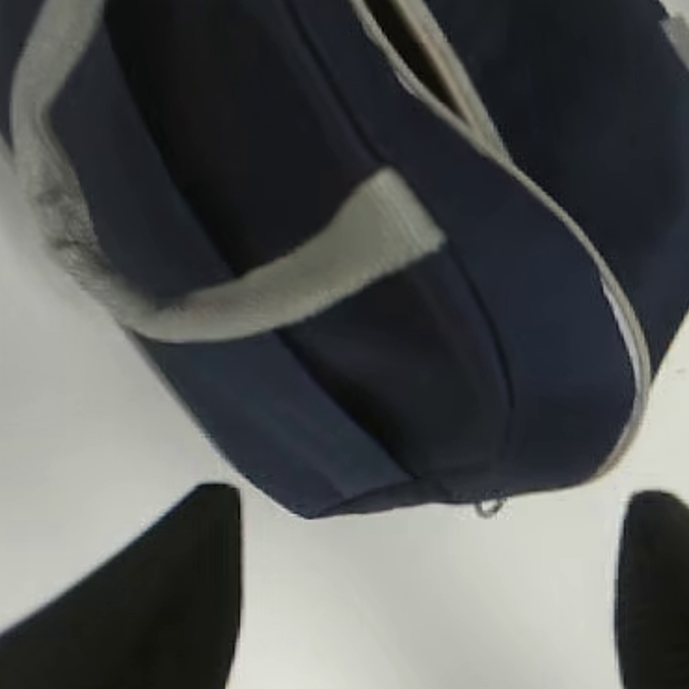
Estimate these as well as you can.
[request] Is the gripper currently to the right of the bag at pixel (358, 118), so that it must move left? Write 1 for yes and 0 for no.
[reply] 1
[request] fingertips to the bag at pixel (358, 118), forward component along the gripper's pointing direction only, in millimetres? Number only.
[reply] 109
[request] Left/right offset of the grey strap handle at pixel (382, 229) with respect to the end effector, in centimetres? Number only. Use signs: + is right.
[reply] -1.2
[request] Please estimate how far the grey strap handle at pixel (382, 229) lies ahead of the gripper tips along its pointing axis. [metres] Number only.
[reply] 0.102
